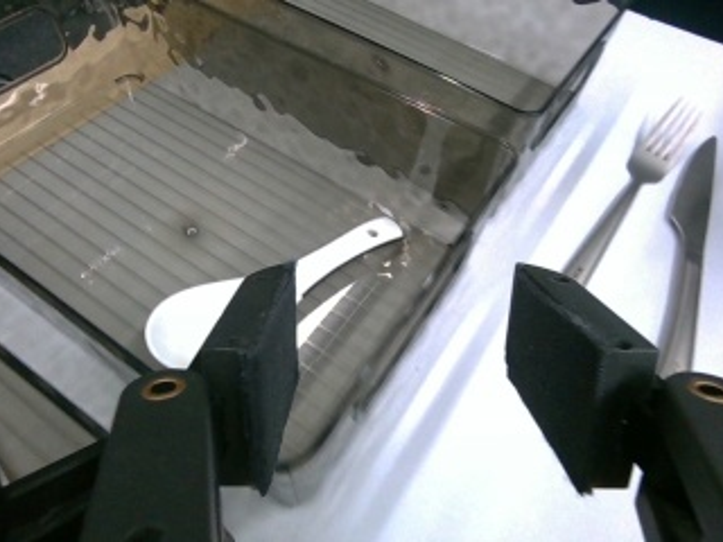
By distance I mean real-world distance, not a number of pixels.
The estimated distance from point (x=351, y=95) to point (x=93, y=287) is 0.16 meters.
Between point (x=93, y=287) and point (x=306, y=504), the one lying at greater depth is point (x=93, y=287).
In this image, the depth of point (x=62, y=125) is roughly 0.29 meters.
Between point (x=308, y=418) and point (x=672, y=41), the one lying at greater depth is point (x=672, y=41).
The straight-line distance between point (x=672, y=41) and point (x=306, y=504) is 0.43 meters.
